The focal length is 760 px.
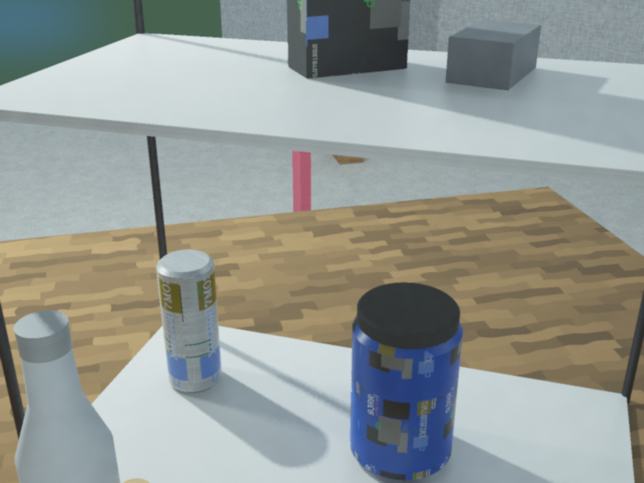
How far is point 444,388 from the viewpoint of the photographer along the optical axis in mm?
600

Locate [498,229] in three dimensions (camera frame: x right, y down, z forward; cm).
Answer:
(25.5, -1.8, 110.1)

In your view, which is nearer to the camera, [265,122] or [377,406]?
[265,122]

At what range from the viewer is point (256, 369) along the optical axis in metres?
0.78

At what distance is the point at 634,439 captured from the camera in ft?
2.28

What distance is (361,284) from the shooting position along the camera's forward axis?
3.129ft

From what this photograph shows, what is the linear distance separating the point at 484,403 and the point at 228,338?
281mm

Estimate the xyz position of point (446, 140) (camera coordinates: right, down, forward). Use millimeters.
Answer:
(72, -58, 440)

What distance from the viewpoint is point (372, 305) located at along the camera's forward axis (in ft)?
2.00

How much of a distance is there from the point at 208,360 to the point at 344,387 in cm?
13.6

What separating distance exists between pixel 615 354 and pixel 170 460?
478 mm

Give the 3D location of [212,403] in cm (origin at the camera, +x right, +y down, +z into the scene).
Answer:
(-10.4, 15.5, 72.9)

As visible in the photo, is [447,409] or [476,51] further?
[447,409]

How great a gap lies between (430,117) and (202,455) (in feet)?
1.20

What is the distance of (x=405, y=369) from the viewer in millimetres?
581

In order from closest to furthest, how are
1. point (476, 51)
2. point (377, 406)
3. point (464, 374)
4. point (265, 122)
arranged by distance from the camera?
point (265, 122) < point (476, 51) < point (377, 406) < point (464, 374)

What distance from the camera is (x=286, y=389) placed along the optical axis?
0.75 meters

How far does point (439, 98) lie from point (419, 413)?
0.808 feet

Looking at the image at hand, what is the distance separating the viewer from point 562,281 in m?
0.96

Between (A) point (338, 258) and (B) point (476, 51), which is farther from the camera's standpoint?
(A) point (338, 258)

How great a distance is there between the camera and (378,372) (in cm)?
59.1

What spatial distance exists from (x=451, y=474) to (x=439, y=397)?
8.7 centimetres

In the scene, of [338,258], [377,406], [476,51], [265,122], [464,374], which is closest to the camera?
[265,122]
